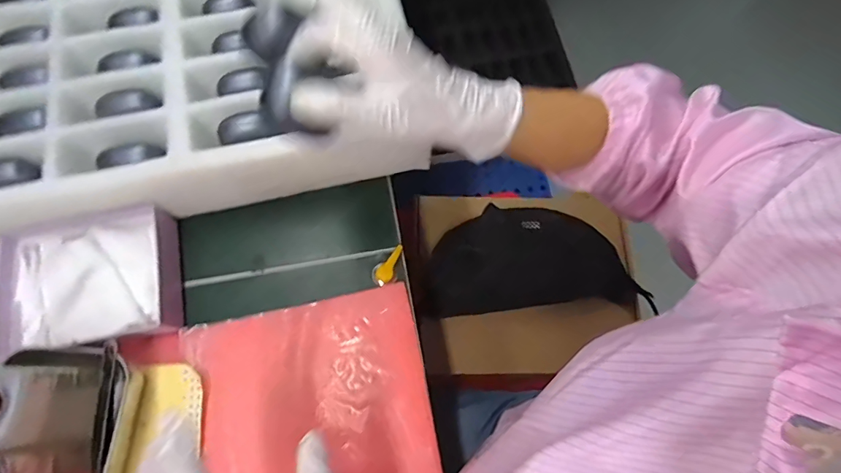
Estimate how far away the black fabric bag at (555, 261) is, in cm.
62.6
